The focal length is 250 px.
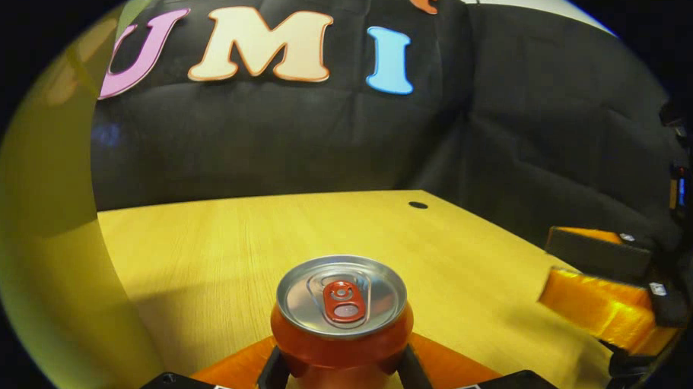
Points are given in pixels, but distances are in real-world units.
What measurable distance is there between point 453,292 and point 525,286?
13.6 cm

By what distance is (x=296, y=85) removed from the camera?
21.43 inches

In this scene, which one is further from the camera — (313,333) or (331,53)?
(331,53)

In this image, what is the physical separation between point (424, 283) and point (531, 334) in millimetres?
166

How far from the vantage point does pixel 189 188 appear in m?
0.51

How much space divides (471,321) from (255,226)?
0.39 m

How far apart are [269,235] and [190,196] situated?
0.943 feet

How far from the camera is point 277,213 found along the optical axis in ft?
1.65

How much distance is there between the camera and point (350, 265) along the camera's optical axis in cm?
10.5

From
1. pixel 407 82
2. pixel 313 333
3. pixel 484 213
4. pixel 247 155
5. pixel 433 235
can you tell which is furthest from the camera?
pixel 484 213

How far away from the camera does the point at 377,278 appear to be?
0.10 meters

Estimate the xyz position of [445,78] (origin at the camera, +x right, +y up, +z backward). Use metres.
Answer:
(0.349, 0.489, -0.740)

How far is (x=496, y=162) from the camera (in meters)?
0.77

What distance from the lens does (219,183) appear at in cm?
54.0

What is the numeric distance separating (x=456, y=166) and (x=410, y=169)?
24.8cm

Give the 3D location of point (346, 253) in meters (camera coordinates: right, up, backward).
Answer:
(0.000, -0.103, -0.366)

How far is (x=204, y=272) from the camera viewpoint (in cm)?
26.1

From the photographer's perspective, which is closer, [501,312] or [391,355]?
[391,355]

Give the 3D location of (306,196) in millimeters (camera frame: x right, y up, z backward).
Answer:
(-106, -4, -637)

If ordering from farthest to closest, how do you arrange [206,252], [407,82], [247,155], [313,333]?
[407,82]
[247,155]
[206,252]
[313,333]

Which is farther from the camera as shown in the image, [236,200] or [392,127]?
[392,127]

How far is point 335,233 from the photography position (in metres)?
0.43

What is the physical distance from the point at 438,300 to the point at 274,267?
0.706 ft
